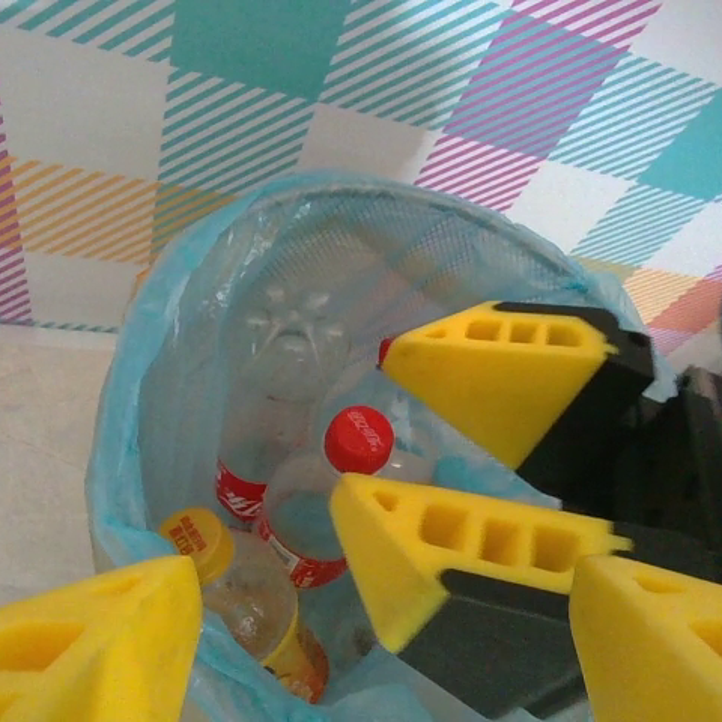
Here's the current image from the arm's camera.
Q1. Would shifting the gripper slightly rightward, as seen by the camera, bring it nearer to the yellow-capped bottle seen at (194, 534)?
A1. no

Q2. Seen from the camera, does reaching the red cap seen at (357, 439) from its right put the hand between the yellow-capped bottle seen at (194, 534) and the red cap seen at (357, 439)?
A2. no

